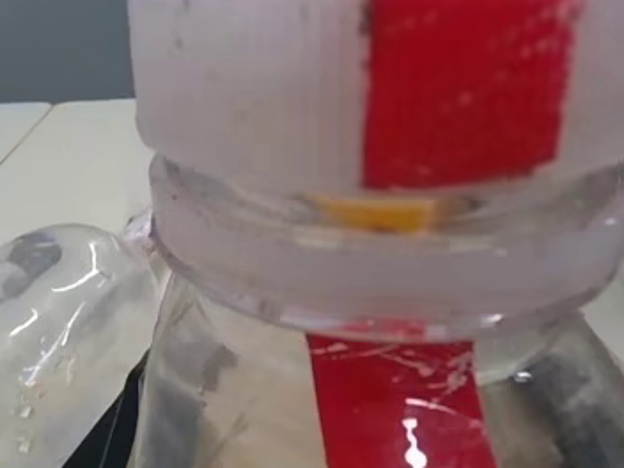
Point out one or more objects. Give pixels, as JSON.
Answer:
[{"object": "wine glass", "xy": [23, 346]}]

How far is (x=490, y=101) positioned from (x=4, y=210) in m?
0.412

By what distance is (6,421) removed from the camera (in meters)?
0.237

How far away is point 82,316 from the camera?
25.4 cm

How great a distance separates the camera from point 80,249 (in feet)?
0.828

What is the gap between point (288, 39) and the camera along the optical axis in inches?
2.45

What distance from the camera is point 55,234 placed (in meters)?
0.254

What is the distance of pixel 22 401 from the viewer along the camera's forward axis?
23.8cm

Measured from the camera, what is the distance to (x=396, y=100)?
0.062 metres

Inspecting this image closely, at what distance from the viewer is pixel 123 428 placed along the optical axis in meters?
0.070

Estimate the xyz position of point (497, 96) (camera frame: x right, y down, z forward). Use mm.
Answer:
(16, -12, 63)

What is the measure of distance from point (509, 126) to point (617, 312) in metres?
0.285

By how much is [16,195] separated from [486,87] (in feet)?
1.403

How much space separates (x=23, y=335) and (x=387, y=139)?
211 mm

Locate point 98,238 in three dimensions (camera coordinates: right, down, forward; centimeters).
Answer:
(-7.9, 0.2, 25.9)
